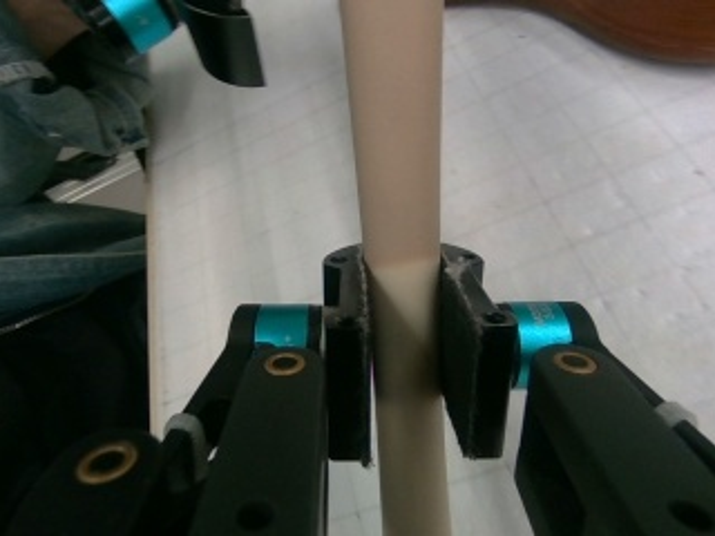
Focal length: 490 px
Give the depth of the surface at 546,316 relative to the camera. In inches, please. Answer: 3.2
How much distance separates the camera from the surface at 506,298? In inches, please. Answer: 6.6
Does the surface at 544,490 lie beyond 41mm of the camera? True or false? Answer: true
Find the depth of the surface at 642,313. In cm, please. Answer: 14.9
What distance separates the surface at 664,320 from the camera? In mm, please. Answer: 146
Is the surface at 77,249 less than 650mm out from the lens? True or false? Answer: true
